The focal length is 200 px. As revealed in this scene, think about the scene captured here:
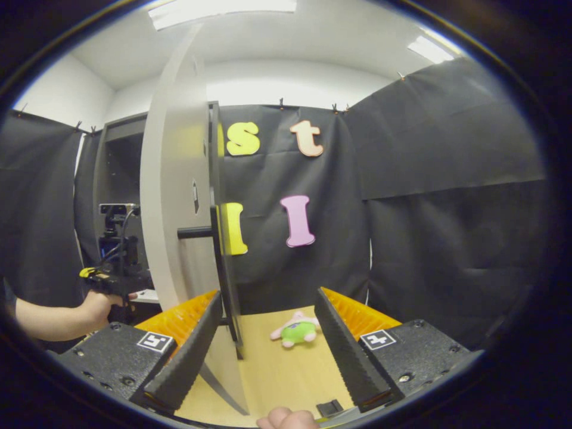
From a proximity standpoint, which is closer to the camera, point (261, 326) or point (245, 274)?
point (261, 326)

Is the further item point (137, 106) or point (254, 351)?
point (137, 106)

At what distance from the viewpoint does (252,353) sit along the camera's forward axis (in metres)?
0.474

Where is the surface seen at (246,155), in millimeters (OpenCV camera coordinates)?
(-214, -377, 1009)

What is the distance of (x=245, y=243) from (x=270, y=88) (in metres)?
1.192

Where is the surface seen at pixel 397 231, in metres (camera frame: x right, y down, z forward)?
(0.575, 0.093, 0.861)

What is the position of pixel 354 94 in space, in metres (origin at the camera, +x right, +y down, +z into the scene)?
(0.564, -1.039, 1.133)

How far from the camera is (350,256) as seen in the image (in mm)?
1044

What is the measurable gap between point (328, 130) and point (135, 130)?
1022mm

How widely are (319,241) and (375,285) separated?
19.07 inches

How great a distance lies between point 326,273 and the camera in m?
1.028

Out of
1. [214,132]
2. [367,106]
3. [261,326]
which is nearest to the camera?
[214,132]

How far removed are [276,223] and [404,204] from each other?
66.9 cm

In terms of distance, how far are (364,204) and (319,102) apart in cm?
82.5

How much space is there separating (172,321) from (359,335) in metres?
0.100

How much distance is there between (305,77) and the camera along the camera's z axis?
3.642ft

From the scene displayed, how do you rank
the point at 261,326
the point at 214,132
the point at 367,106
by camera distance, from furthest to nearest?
the point at 367,106, the point at 261,326, the point at 214,132

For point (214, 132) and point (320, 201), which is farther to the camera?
point (320, 201)

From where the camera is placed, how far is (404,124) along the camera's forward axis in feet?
2.242

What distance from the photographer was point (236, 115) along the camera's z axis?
1010 millimetres

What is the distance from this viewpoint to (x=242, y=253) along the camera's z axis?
3.154 ft

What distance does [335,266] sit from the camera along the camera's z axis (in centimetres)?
103.5

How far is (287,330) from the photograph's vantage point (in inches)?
21.41
